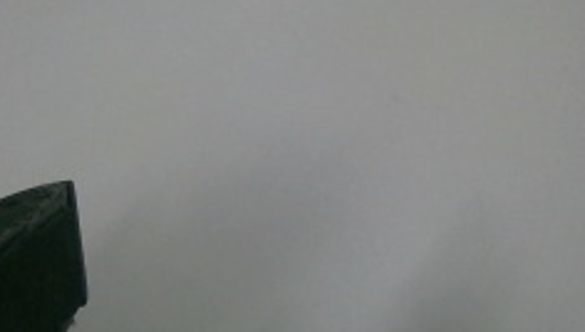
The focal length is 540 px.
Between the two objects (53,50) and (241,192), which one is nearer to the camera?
(241,192)

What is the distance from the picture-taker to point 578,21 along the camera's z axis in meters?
0.235

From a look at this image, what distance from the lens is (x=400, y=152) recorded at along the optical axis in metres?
0.185

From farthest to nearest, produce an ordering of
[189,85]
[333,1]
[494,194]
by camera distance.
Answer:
[333,1], [189,85], [494,194]

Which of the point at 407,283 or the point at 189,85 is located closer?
the point at 407,283

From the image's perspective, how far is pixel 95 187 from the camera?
16.9cm

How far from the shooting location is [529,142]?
19.1cm

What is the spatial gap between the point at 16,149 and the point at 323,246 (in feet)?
0.342

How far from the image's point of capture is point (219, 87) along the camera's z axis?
0.197 metres

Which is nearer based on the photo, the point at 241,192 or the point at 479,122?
the point at 241,192

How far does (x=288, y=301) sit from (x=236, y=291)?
15 millimetres

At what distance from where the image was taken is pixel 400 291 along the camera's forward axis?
0.507ft

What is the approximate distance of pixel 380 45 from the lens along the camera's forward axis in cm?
21.7

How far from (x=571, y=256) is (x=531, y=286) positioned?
1.9cm

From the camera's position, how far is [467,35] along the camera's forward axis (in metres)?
0.224

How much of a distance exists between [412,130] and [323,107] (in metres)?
0.033

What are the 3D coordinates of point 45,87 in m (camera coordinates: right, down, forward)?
(-0.088, -0.028, 0.192)

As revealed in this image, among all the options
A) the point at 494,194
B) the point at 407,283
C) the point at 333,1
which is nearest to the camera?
the point at 407,283

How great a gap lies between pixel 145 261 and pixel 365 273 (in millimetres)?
64

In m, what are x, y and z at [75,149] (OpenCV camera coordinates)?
(-0.071, -0.005, 0.177)

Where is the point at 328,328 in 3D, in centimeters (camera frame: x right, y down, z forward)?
(1.0, 4.4, 14.7)

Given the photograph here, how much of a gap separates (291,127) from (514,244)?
0.082 metres

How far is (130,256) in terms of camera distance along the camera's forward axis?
156mm
